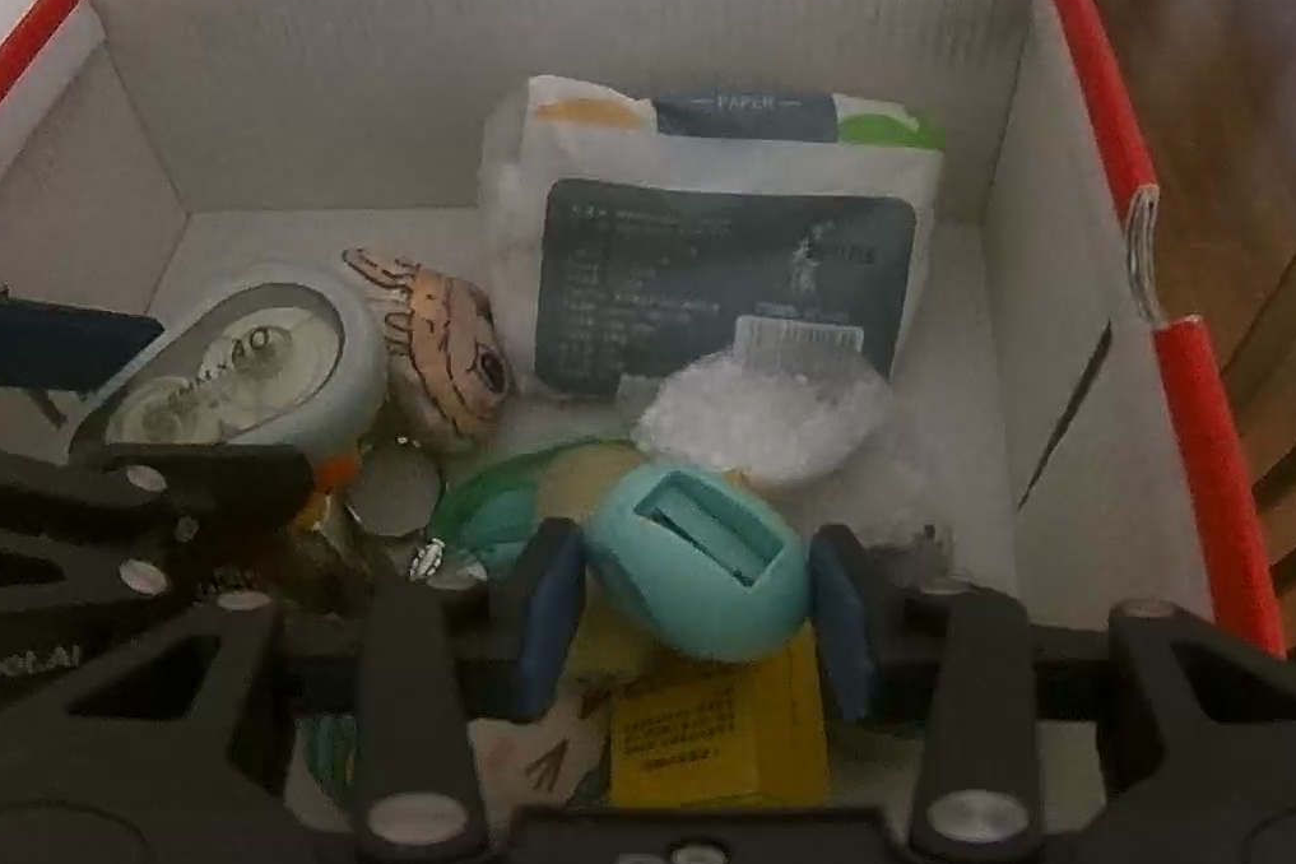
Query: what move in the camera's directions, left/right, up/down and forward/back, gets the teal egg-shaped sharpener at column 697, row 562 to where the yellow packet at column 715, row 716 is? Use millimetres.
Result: 3 right, 34 down, 20 forward
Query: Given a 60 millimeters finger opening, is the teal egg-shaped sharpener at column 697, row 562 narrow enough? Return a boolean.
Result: true
